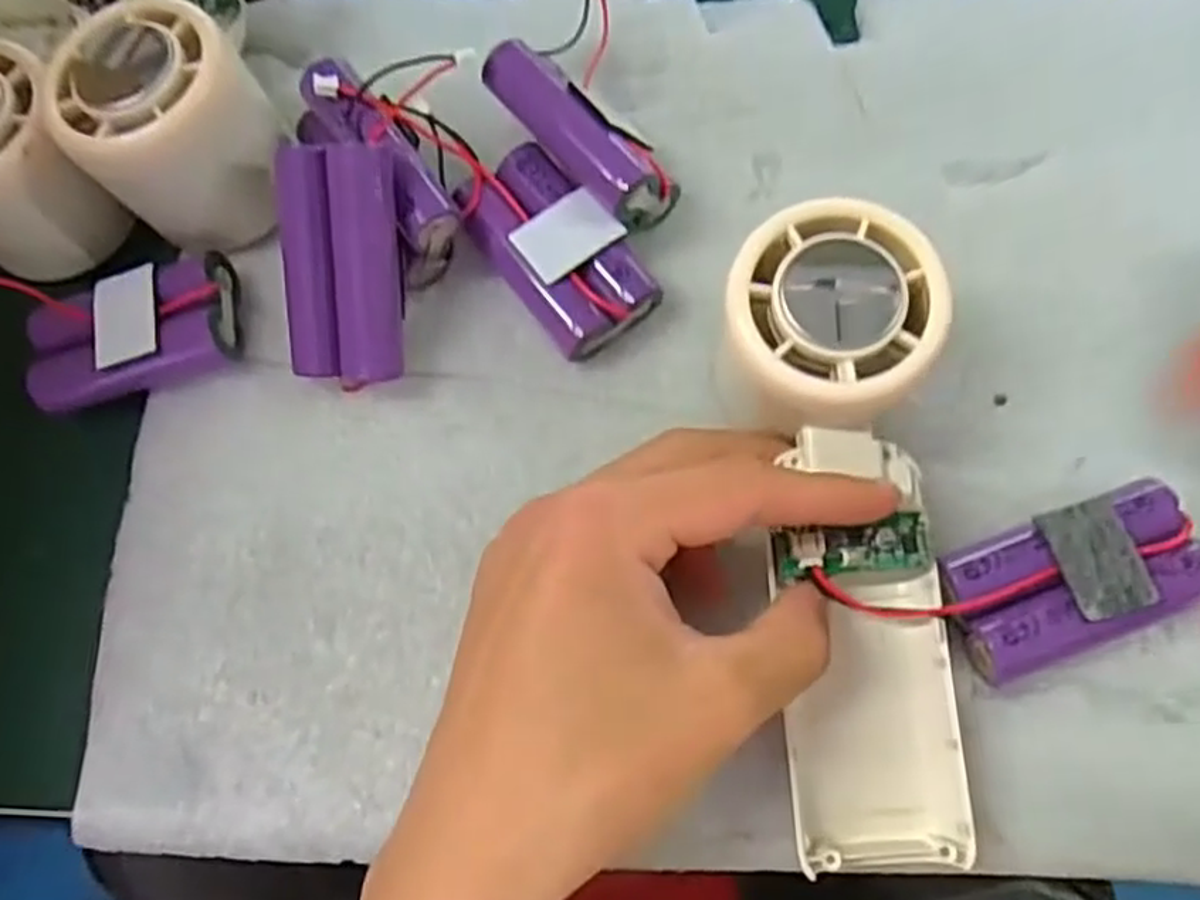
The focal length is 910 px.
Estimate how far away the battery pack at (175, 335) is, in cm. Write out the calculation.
Opposite edges: (27, 366), (238, 309)
True size ≈ 6.7 cm
Apparent size = √((238 − 27)² + (366 − 309)²) = 219 px
Distance from the camera = focal length × true size ÷ apparent size = 910 × 6.7 ÷ 219 = 27.8 cm
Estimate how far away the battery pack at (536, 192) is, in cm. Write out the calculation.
Opposite edges: (498, 166), (630, 328)
True size ≈ 6.5 cm
Apparent size = √((630 − 498)² + (328 − 166)²) = 209 px
Distance from the camera = focal length × true size ÷ apparent size = 910 × 6.5 ÷ 209 = 28.3 cm
